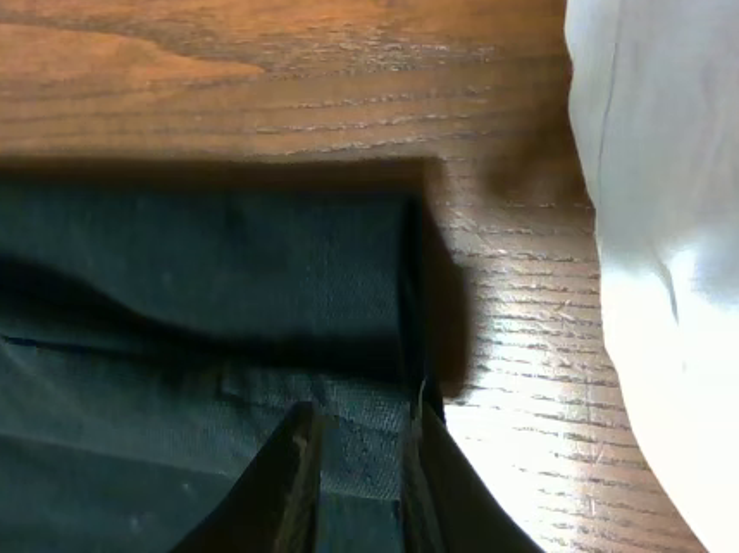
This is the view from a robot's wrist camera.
What is the depth value of the dark fabric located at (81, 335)? Give it in cm. Tell me briefly.
Answer:
The dark fabric sits about 17.4 cm away.
In this wrist-cam shot, is the dark fabric on the left or the right side of the fingers? Tell me briefly.
Answer:
Left.
